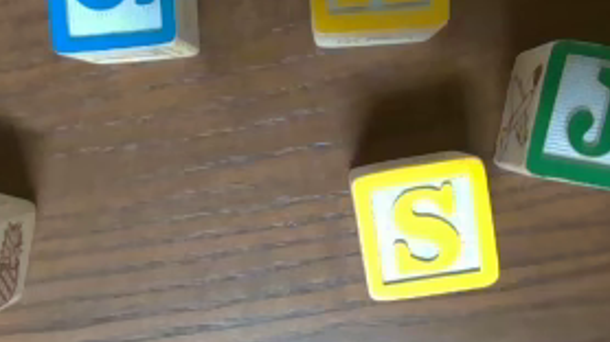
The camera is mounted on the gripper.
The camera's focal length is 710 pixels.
Q: How much jaw opening does the yellow-topped end cube at 422,204 require in inches?
A: about 1.2 inches
Q: For this image, determine the depth of the yellow-topped end cube at 422,204. Answer in inches.
A: about 6.4 inches
